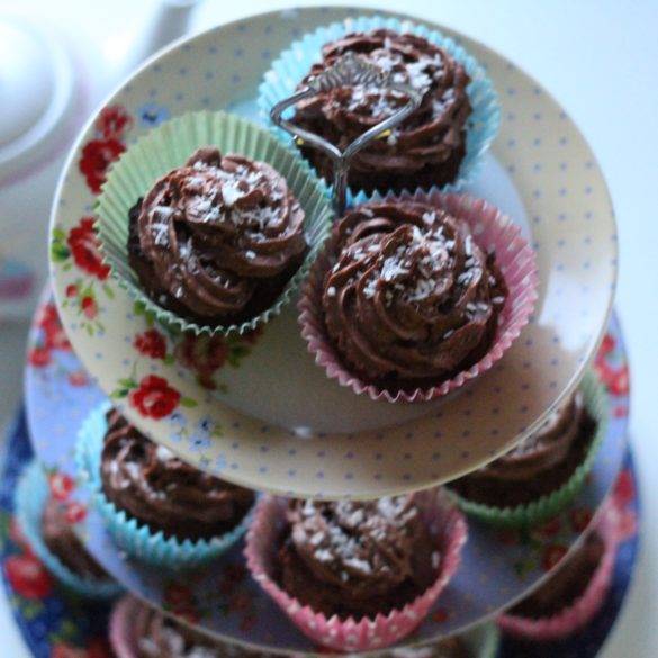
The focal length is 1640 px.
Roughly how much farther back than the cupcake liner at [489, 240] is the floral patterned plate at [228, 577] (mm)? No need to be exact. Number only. 77
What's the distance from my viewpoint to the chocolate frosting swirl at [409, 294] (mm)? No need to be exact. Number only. 449
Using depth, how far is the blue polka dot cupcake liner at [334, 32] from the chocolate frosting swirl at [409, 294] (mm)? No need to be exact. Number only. 100
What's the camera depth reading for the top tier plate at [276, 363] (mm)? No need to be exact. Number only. 466
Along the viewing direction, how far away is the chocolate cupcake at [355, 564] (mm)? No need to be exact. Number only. 528
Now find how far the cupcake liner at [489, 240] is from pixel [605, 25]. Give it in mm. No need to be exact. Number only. 261
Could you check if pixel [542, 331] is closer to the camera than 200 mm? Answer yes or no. no
